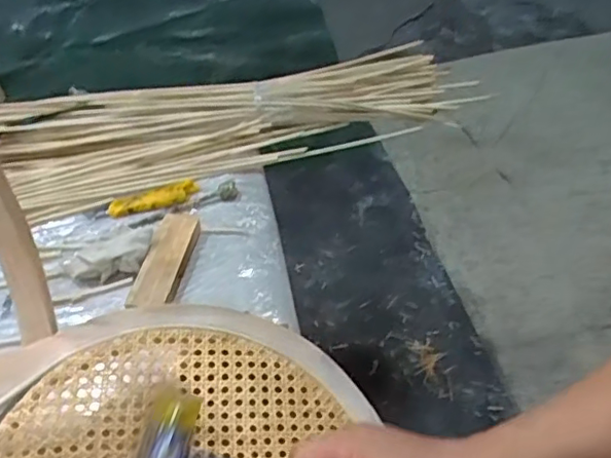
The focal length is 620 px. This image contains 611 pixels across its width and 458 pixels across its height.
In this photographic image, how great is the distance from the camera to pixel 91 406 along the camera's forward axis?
606 mm

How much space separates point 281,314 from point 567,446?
1.430 feet

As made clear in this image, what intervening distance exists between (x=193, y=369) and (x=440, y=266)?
1288mm

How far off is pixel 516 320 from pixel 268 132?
0.973m

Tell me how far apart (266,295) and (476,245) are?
116.6cm

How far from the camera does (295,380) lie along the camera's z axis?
66.4 centimetres

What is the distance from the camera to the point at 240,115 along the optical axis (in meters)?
1.040

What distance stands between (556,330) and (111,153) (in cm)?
122.7

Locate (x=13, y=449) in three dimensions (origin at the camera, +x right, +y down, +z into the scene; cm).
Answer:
(-27.0, 20.4, 57.5)

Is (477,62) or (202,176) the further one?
(477,62)

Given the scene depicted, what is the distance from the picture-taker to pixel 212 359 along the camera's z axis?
65.4 centimetres

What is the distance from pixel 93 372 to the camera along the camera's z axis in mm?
626

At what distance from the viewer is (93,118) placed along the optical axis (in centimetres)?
101.3

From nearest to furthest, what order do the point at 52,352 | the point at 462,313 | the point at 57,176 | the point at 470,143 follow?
the point at 52,352
the point at 57,176
the point at 462,313
the point at 470,143

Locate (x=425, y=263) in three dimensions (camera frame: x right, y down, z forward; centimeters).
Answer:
(35.7, 10.3, 185.3)

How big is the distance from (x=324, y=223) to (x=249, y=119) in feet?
3.242

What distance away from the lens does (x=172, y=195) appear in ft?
3.103

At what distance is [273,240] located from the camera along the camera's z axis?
90.5cm

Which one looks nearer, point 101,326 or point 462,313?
point 101,326

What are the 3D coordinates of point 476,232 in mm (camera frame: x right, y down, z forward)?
(522, 11, 1895)

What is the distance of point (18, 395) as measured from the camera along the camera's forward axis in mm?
603

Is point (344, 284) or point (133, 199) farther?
point (344, 284)

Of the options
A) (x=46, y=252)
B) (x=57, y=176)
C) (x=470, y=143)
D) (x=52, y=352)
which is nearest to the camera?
(x=52, y=352)
